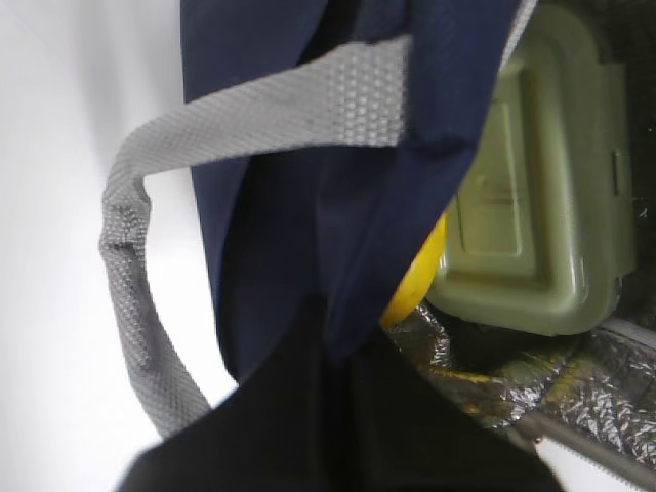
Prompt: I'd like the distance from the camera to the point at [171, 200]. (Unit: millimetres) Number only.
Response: 269

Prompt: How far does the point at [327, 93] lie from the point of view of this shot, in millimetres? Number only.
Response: 91

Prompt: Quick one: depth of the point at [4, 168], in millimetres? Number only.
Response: 252

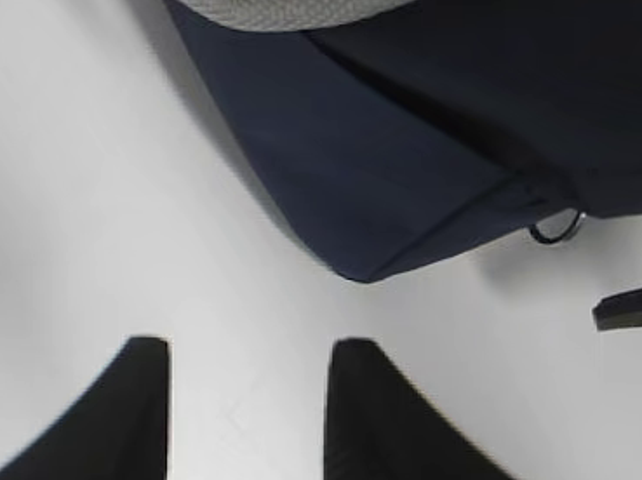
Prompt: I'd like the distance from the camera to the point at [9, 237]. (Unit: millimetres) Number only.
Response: 322

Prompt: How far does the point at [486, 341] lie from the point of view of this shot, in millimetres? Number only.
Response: 375

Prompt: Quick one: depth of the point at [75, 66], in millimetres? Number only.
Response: 338

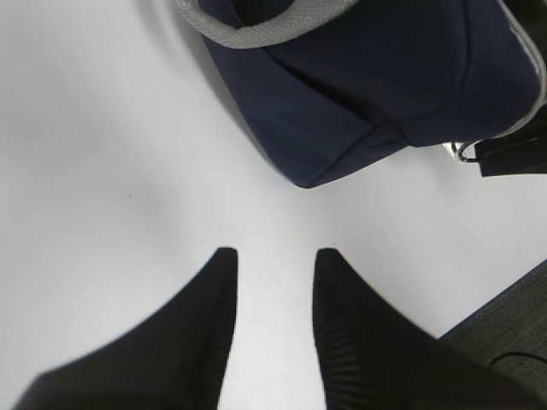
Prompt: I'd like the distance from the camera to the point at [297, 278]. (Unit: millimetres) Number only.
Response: 344

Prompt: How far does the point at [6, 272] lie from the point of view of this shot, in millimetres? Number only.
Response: 300

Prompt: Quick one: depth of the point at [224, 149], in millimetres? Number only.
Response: 345

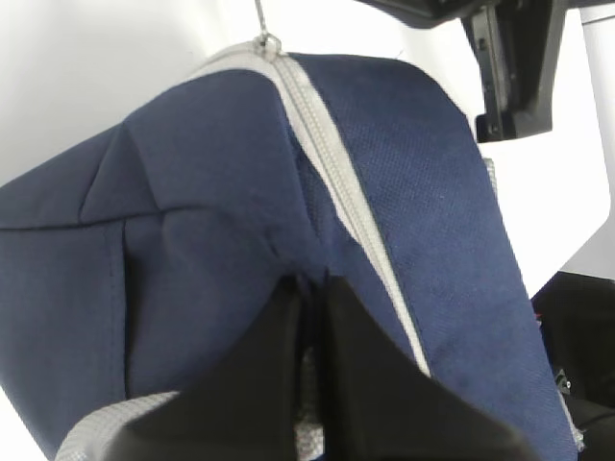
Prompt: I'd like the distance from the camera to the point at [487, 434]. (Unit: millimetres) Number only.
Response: 57

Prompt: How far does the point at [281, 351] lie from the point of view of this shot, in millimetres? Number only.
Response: 81

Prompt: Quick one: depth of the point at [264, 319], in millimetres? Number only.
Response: 93

